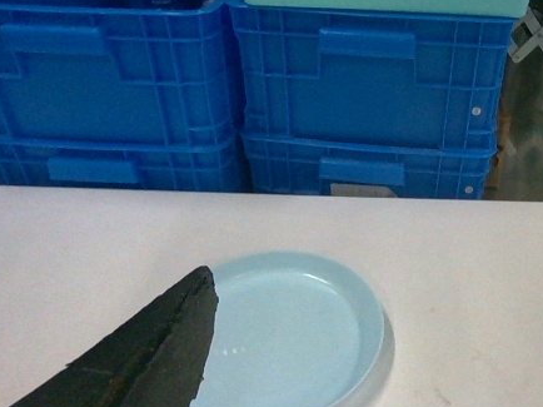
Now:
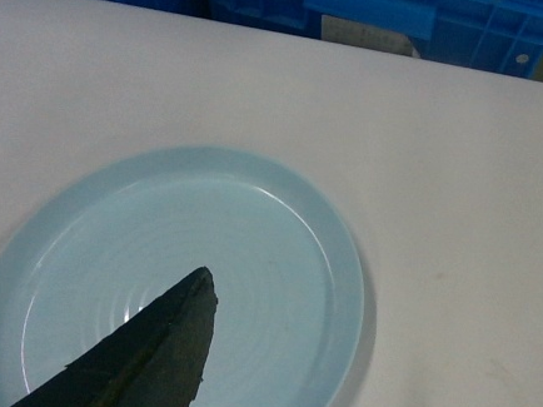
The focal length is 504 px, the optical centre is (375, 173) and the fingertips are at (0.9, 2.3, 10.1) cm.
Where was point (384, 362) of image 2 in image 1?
[403, 358]
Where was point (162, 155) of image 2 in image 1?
[242, 263]
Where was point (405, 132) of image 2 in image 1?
[397, 237]
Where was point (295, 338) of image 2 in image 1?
[340, 352]
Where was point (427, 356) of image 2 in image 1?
[431, 352]
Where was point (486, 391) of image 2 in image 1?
[473, 367]
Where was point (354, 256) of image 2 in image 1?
[373, 301]
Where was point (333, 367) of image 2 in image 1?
[368, 360]
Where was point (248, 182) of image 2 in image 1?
[297, 274]
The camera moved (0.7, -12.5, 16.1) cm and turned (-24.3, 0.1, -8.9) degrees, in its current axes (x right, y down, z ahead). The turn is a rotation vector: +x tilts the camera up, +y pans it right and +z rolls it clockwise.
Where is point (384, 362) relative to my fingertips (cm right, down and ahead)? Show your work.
Same point in image 1: (403, 358)
Lens distortion: small
Corrected for the turn = (403, 358) rotated by (24.3, -0.1, 8.9) degrees = (389, 139)
Disparity in y = 139 - 362 = -223 px
Pixels from centre = 139 - 173 = -34 px
Depth = (focal length · move down - pixels from centre · move ahead) / disparity = (504 · (-12.5) - (-34) · 16.1) / (-223) = (-6300 - (-547.4)) / (-223) = -5752.6 / (-223) = 25.8 cm
Right of the camera = (x - centre x) · depth / focal length = (384 - 375) · 25.8 / 504 = 0.5 cm
Down from the camera = (y - centre y) · depth / focal length = (362 - 173) · 25.8 / 504 = 9.7 cm
Offset = (right, down, depth) - fingertips = (0.5, 9.7, 25.8) - (0.9, 2.3, 10.1) = (-0.4, 7.4, 15.7) cm
If I closed now, would that point be between the fingertips? no
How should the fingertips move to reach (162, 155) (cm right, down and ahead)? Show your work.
Same point in image 1: (242, 263)
Lens distortion: small
Corrected for the turn = (242, 263) rotated by (24.3, -0.1, 8.9) degrees = (242, 24)
Disparity in y = 24 - 155 = -131 px
Pixels from centre = 24 - 173 = -149 px
Depth = (focal length · move down - pixels from centre · move ahead) / disparity = (504 · (-12.5) - (-149) · 16.1) / (-131) = (-6300 - (-2398.9)) / (-131) = -3901.1 / (-131) = 29.8 cm
Right of the camera = (x - centre x) · depth / focal length = (162 - 375) · 29.8 / 504 = -12.6 cm
Down from the camera = (y - centre y) · depth / focal length = (155 - 173) · 29.8 / 504 = -1.1 cm
Offset = (right, down, depth) - fingertips = (-12.6, -1.1, 29.8) - (0.9, 2.3, 10.1) = (-13.5, -3.4, 19.7) cm
If I closed now, would that point be between the fingertips? no
